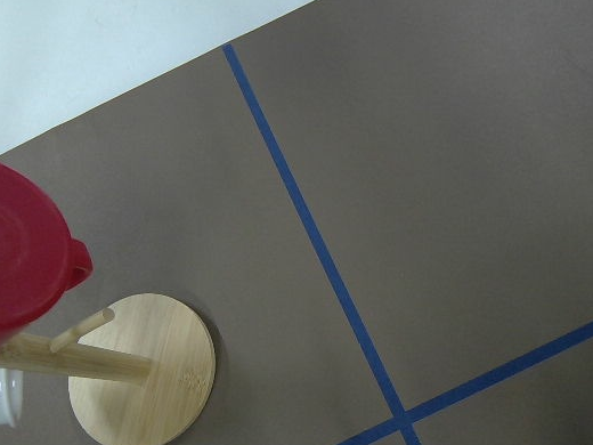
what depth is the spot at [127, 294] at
I'd estimate 48.7 cm.

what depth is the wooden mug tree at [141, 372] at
I'd estimate 43.3 cm.

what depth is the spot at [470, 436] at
I'd estimate 38.9 cm.

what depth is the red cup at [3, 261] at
I'd estimate 19.7 cm.

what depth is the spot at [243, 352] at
I'd estimate 44.7 cm.

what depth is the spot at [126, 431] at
I'd estimate 43.2 cm.

